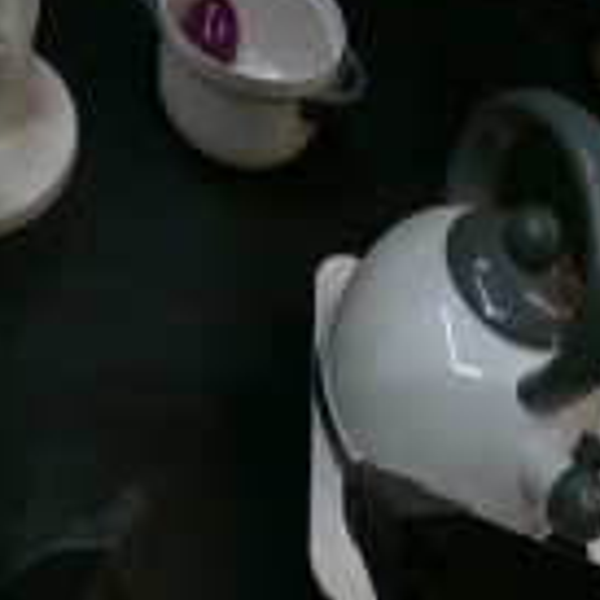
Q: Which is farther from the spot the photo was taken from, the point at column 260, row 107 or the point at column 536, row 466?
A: the point at column 260, row 107
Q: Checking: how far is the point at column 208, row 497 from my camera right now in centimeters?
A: 31.9 centimeters
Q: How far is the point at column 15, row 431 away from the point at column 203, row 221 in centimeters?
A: 15.2 centimeters
